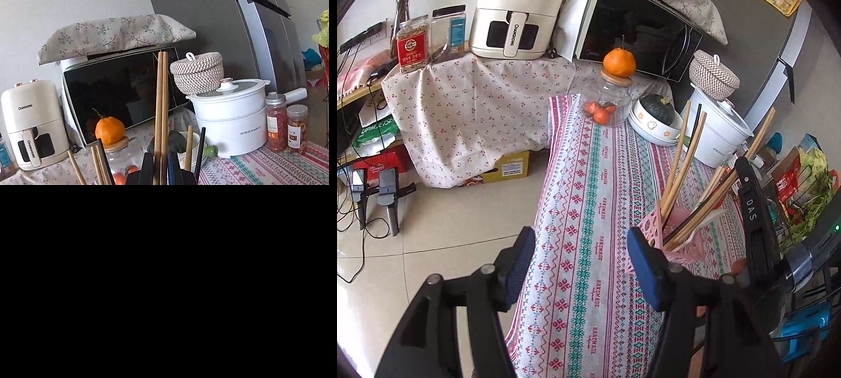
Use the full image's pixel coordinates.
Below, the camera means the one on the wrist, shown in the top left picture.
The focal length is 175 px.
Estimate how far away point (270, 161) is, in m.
0.360
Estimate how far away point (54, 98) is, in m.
0.533
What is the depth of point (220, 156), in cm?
46.4
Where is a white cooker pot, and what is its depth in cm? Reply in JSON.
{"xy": [231, 117], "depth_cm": 40.0}
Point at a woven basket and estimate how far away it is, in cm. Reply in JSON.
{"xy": [197, 75], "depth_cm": 47.2}
